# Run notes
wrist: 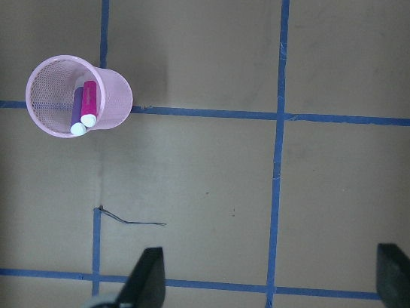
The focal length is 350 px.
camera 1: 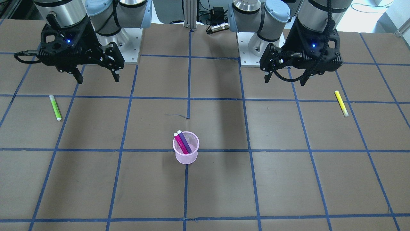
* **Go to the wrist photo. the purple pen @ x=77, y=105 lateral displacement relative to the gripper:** left 7.9 inches
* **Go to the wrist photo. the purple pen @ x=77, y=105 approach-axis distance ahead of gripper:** 9.5 inches
